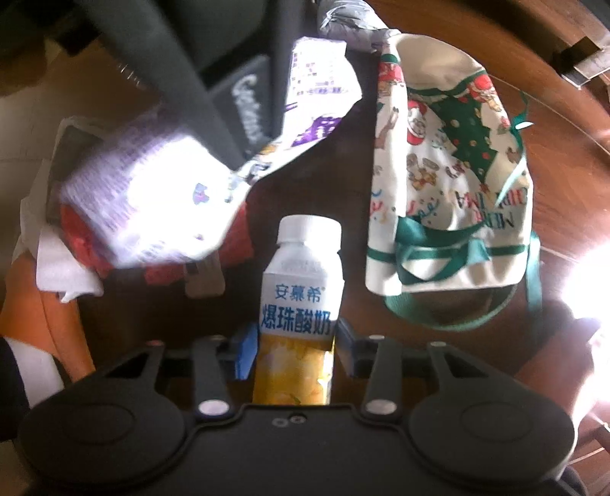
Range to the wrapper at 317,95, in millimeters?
124 mm
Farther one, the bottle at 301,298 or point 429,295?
point 429,295
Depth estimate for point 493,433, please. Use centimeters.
4.1 cm
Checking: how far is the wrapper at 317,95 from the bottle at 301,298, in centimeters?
9.8 cm
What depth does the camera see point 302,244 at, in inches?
5.2 in
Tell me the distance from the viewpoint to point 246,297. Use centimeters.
20.5 cm
